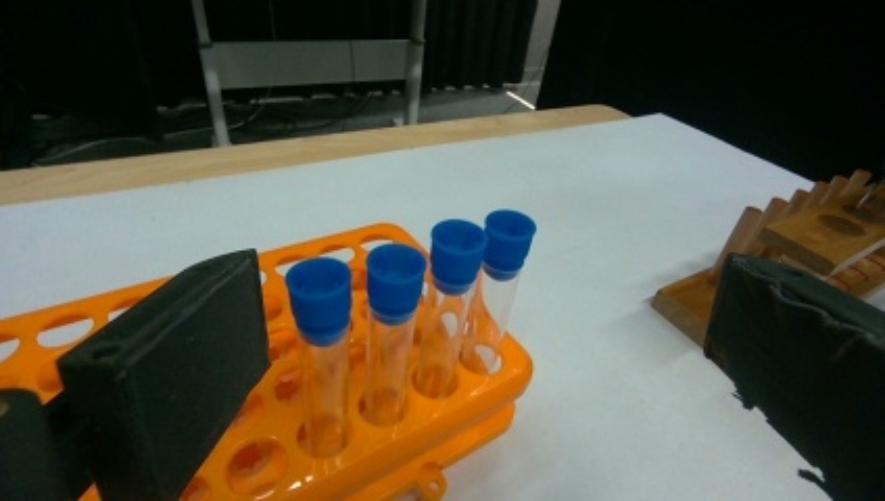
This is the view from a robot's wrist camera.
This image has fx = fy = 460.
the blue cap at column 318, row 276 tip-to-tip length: 0.022 m
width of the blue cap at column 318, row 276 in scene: 0.014 m
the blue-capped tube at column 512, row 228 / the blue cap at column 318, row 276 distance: 0.064 m
